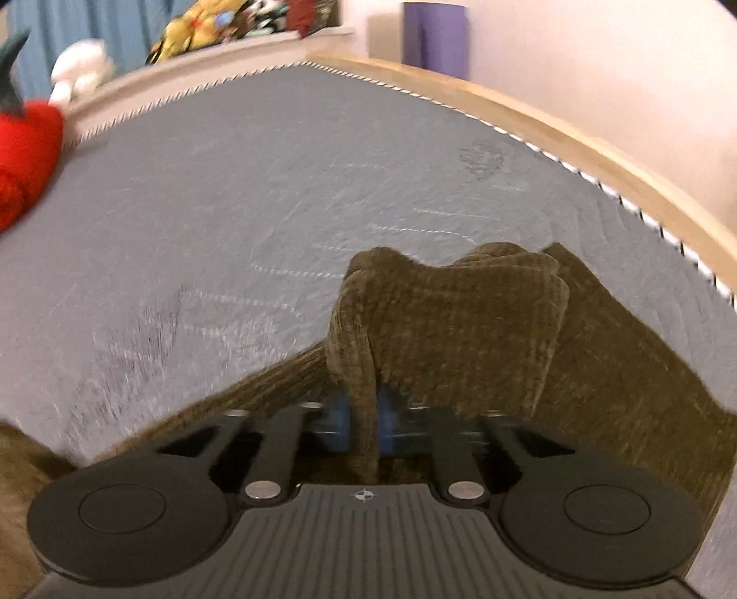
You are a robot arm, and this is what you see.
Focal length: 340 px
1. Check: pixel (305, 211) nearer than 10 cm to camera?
no
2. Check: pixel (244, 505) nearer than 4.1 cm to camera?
no
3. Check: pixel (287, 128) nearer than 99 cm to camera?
yes
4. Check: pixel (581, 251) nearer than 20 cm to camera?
no
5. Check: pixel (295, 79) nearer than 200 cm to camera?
yes
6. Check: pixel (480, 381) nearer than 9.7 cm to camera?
no
